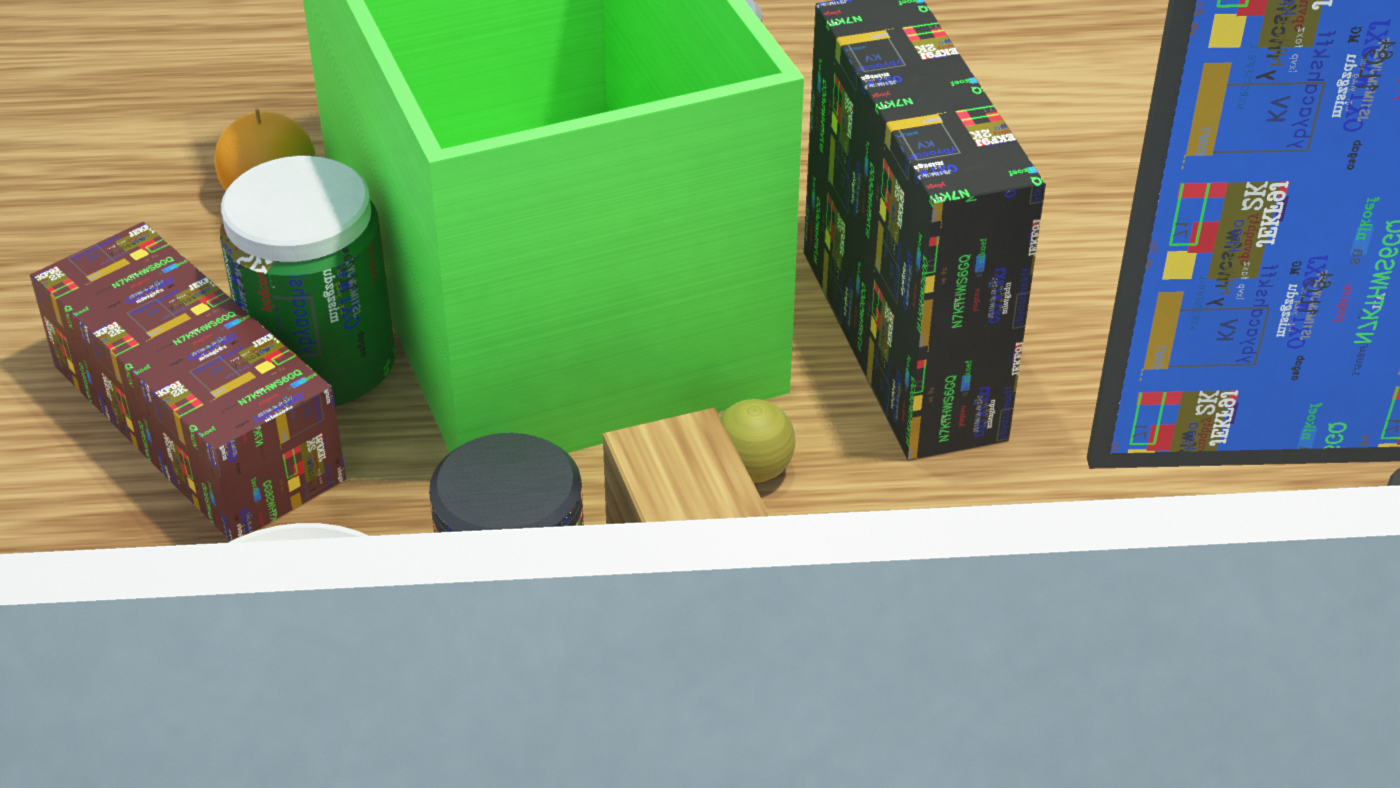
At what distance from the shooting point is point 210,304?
116.6 cm

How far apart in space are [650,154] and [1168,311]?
10.85 inches

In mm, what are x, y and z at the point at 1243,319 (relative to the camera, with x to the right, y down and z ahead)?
(254, -35, 971)

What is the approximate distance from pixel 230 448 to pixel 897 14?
1.455ft

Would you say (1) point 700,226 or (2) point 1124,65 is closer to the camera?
(1) point 700,226

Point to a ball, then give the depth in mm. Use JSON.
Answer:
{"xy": [760, 437], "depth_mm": 1133}

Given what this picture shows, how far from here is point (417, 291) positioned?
114.6 centimetres

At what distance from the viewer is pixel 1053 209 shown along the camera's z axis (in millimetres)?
1350

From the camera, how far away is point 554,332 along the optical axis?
44.03 inches

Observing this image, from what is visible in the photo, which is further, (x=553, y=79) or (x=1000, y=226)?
(x=553, y=79)

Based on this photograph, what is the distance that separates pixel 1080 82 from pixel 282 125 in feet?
1.81

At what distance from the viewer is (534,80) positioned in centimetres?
136.9

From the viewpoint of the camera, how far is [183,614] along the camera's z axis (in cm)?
60.1

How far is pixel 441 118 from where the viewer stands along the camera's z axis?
1.36m

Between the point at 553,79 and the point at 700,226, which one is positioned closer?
the point at 700,226

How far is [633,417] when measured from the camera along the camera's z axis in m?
1.18

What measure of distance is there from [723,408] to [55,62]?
1.942 ft

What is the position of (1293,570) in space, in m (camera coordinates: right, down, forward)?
(0.178, 0.053, 0.622)
